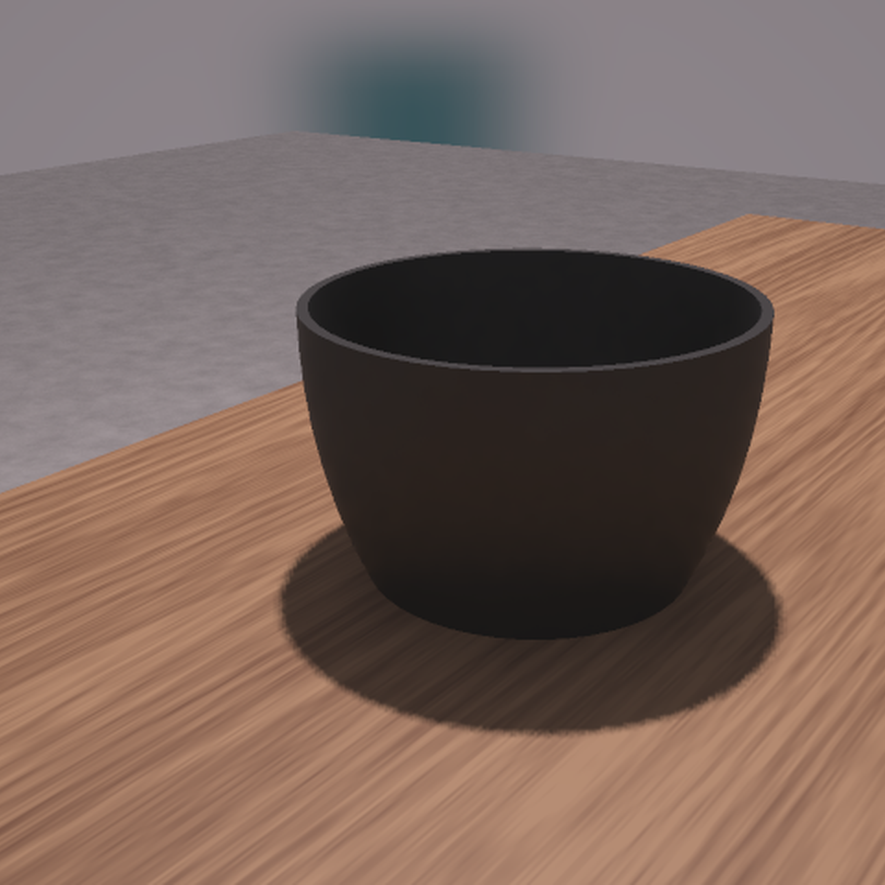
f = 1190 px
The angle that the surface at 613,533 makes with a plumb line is 12°.
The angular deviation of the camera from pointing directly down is 68°.
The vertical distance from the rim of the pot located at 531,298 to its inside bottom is 0.076 metres.
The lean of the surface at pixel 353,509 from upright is 16°.
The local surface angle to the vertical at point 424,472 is 8°.
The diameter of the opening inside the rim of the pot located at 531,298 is 0.124 metres.
